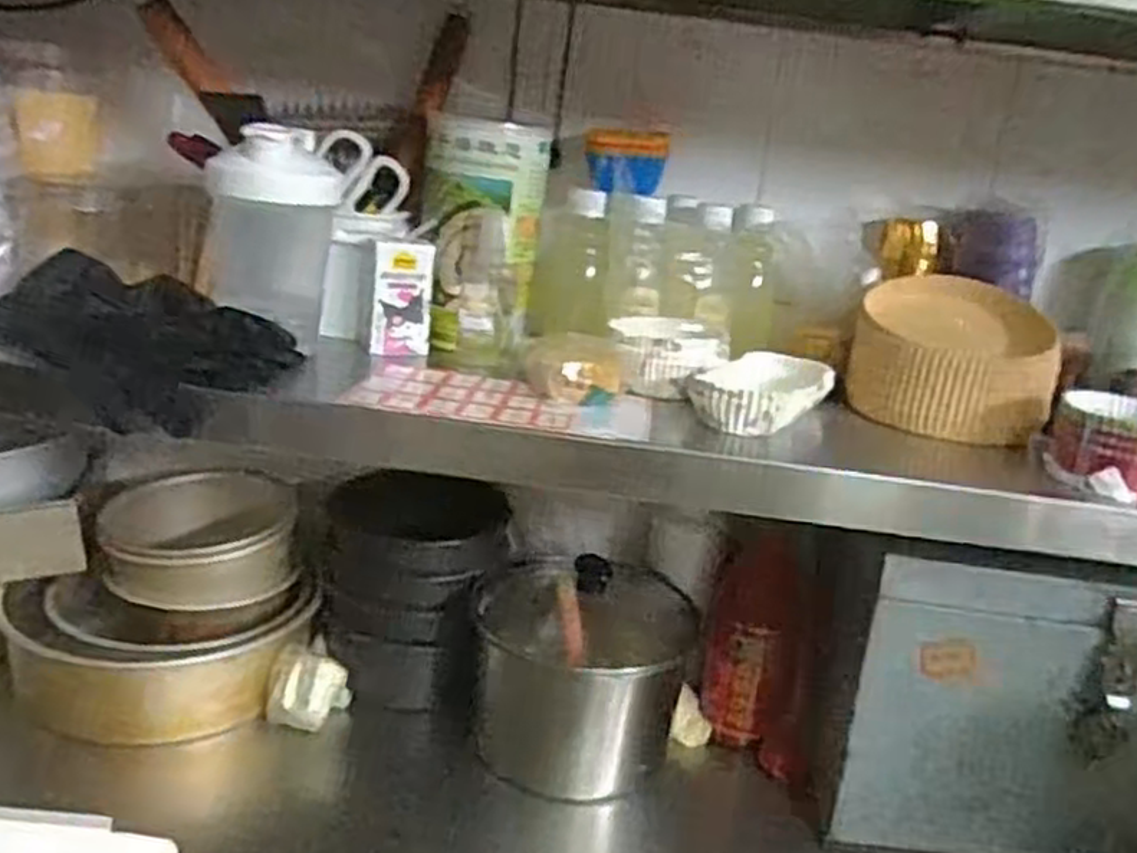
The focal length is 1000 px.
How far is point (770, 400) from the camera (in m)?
0.723
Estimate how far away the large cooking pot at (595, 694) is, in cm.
87.1
